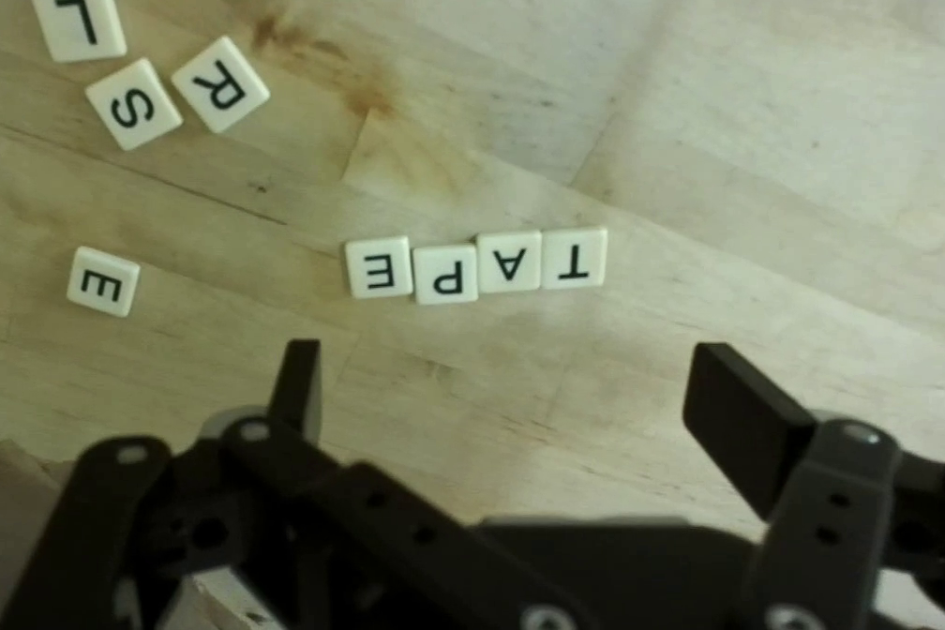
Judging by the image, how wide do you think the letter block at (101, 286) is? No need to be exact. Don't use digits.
nineteen millimetres
